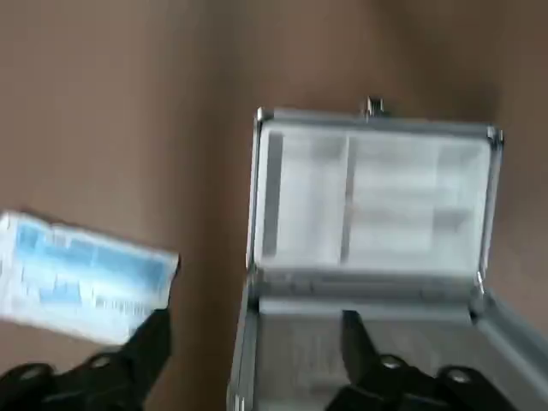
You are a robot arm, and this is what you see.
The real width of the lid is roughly 16.1 cm.
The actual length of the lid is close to 24.4 cm.
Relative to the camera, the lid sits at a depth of 35.2 cm.
